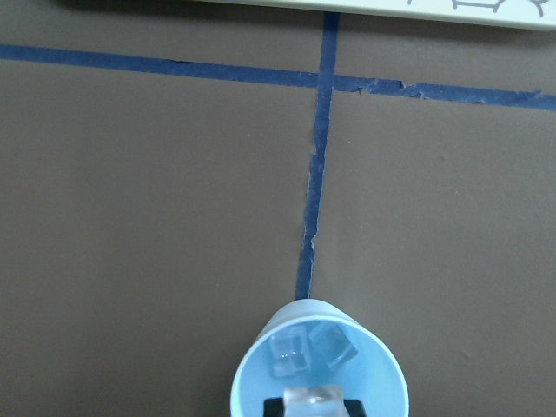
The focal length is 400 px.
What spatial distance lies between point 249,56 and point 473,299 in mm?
209

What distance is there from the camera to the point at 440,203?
0.25 meters

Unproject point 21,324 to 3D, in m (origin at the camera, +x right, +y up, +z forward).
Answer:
(-0.168, -0.076, 0.261)

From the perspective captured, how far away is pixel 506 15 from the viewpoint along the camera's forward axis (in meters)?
0.25

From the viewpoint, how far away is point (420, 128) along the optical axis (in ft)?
0.83

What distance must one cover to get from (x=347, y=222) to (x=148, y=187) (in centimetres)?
12.9

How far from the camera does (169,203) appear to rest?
25.8 centimetres

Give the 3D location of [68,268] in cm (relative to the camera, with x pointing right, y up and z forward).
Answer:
(-13.7, -4.0, 26.0)

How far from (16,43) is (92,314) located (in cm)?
18.5

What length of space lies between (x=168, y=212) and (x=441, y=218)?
17.3 cm

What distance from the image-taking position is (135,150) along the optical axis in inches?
10.22

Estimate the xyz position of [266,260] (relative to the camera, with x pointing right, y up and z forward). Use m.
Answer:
(-0.008, -0.034, 0.256)

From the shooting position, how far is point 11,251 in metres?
0.26

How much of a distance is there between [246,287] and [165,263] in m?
0.05

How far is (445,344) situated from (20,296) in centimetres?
27.4

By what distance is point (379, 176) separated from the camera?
0.25 m

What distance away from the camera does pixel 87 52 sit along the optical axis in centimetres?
26.1

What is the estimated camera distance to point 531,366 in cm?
25.0
